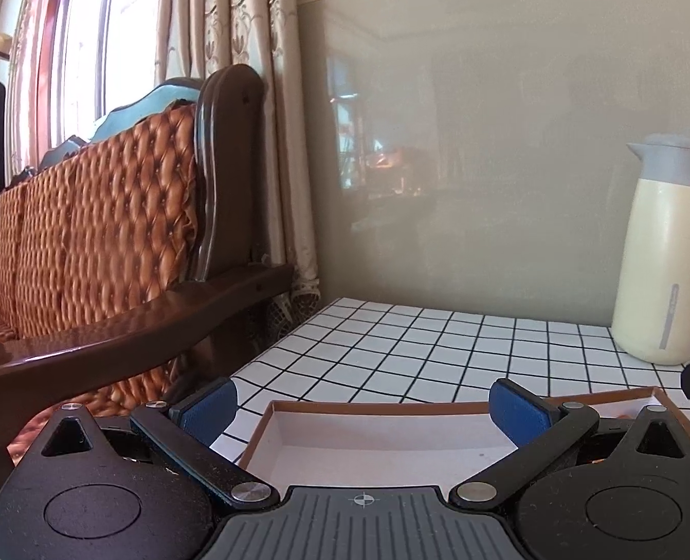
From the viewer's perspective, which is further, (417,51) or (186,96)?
(186,96)

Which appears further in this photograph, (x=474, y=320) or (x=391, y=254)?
(x=391, y=254)

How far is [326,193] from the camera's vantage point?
0.644 meters

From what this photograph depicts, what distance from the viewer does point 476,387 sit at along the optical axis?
0.363 metres

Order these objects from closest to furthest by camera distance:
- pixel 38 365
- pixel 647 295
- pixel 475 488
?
pixel 475 488
pixel 38 365
pixel 647 295

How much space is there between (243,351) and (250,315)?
56 millimetres

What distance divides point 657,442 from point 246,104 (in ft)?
2.056

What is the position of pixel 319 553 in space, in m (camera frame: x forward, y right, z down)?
(0.046, -0.004, 0.040)

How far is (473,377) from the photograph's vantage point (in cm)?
38.2

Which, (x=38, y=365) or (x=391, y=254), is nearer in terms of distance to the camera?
(x=38, y=365)

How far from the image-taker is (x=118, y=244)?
1.961 feet

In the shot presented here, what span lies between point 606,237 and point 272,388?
1.595 feet

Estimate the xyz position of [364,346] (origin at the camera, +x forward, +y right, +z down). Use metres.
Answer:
(0.470, 0.024, 0.081)

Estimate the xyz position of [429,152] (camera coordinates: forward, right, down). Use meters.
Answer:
(0.550, 0.126, -0.193)

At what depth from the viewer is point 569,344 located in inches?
16.56

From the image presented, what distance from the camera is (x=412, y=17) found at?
49.4cm

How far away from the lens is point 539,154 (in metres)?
0.475

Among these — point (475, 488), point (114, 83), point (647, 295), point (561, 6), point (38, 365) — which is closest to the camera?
point (475, 488)

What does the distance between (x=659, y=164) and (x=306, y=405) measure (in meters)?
0.442

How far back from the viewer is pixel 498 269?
0.546 meters

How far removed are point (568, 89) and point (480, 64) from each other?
133mm

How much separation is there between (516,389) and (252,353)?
511 mm

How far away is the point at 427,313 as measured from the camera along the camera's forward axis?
55.5 cm
